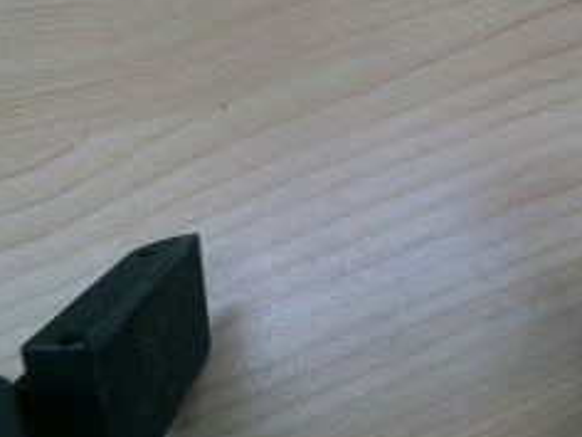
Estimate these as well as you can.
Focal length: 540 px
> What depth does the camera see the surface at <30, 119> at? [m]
0.14 m.
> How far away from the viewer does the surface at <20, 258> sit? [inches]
5 in.
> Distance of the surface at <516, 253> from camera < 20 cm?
Yep.
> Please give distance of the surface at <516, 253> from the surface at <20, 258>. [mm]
106 mm.
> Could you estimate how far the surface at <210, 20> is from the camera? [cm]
15 cm.
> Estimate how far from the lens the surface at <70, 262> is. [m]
0.12 m.
